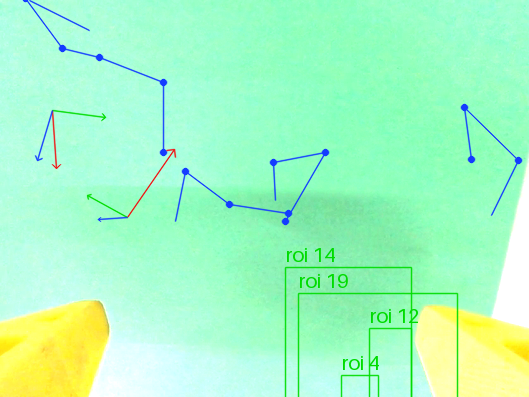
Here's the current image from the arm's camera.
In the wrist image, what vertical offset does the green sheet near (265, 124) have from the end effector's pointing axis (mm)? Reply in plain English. The gripper's vertical error to the green sheet near (265, 124), expressed in its own frame, is 49 millimeters up.
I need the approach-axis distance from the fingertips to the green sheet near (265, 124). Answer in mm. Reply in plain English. In the pointing direction, the distance still to close between the jaws and the green sheet near (265, 124) is 31 millimeters.
